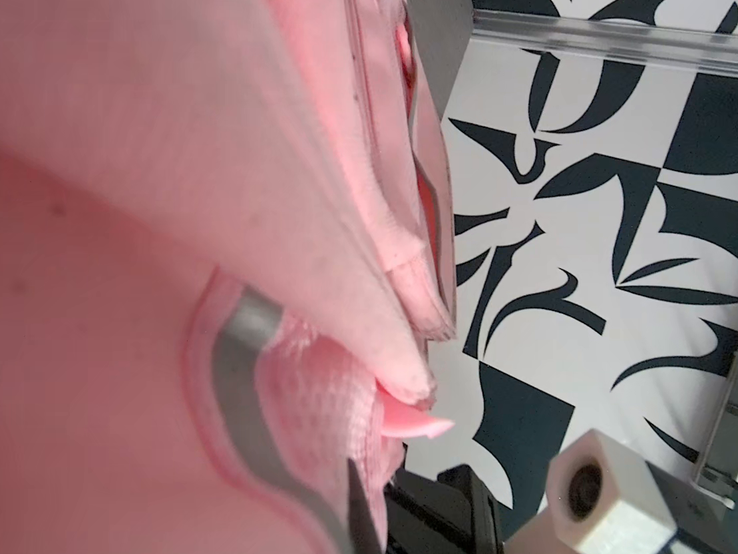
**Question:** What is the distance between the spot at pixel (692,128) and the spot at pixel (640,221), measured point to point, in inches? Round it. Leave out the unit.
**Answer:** 5

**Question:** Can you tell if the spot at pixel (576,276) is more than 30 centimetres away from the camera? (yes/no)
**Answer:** yes

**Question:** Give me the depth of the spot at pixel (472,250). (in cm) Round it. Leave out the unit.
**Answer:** 73

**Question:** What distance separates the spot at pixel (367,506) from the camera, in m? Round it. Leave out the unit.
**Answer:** 0.08

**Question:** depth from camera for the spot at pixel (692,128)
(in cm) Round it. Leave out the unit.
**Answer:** 64

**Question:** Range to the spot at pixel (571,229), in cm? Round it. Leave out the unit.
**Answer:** 68

